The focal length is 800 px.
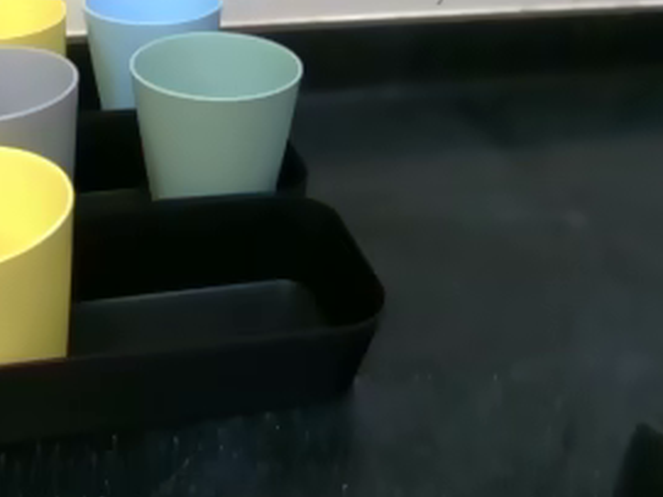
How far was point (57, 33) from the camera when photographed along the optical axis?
1.235ft

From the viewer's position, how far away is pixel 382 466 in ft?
0.946

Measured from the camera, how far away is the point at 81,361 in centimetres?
25.5

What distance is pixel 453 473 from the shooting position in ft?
0.954

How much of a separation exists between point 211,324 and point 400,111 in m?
0.243

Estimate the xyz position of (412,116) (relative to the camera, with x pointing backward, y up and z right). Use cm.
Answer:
(-51.9, 8.5, 4.9)

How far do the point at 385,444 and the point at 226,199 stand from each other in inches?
4.59

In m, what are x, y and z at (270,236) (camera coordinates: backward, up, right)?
(-0.347, 0.006, -0.028)

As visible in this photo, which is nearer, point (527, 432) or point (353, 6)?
point (527, 432)

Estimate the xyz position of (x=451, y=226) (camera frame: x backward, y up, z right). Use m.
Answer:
(-0.417, 0.012, 0.058)

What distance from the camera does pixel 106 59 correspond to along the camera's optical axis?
402 mm

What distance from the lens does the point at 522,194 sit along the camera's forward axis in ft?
1.481

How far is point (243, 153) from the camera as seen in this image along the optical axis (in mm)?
344

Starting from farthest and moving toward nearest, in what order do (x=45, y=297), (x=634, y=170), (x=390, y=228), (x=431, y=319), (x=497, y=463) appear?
1. (x=634, y=170)
2. (x=390, y=228)
3. (x=431, y=319)
4. (x=497, y=463)
5. (x=45, y=297)

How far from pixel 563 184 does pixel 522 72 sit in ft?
0.494

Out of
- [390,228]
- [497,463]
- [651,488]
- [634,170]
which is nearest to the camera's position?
[651,488]

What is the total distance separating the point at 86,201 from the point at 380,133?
18.8 cm

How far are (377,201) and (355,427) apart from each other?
15.8 cm

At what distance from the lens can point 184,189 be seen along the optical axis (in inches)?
13.94

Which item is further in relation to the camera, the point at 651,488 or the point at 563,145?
the point at 563,145

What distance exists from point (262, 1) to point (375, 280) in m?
0.266

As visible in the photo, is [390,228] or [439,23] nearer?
[390,228]

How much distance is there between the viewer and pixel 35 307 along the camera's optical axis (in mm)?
245
